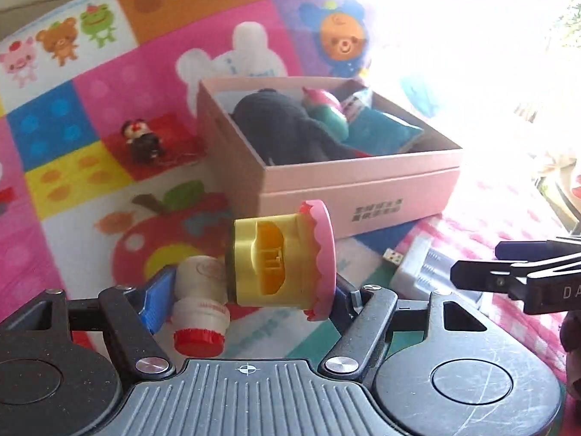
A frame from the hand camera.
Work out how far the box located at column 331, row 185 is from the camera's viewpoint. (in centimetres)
20.1 centimetres
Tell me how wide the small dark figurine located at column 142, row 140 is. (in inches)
1.2 inches
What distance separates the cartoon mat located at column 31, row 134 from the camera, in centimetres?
31.3 centimetres
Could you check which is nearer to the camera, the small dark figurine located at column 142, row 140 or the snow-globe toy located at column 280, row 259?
the snow-globe toy
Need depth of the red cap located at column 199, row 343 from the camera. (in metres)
0.109 metres
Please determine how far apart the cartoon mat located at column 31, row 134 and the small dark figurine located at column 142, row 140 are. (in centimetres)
15.7 centimetres
